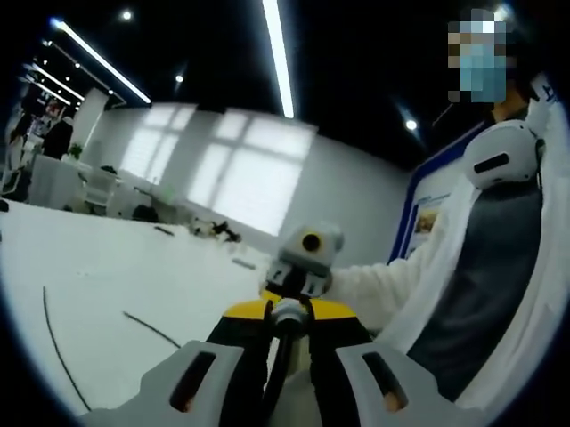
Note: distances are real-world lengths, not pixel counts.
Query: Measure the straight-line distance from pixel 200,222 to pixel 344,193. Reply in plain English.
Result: 188 centimeters or so.
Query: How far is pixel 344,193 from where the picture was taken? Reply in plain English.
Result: Roughly 254 centimeters.
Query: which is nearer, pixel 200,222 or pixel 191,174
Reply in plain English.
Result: It's pixel 200,222.
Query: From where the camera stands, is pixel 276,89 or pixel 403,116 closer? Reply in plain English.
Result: Pixel 403,116, I think.
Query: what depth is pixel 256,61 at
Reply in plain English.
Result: Approximately 195 centimeters.
